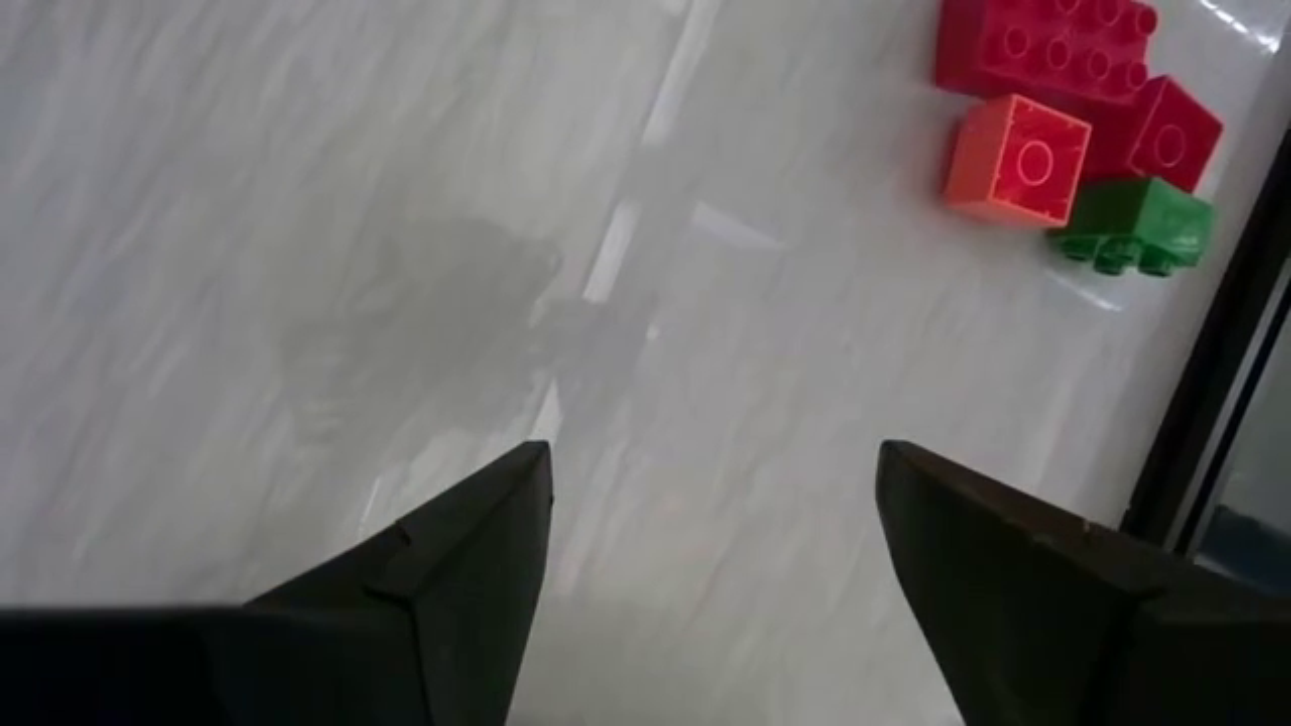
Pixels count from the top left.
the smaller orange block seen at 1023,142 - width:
3.9 cm
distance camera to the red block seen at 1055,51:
20.0 cm
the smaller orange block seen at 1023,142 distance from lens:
20.2 cm
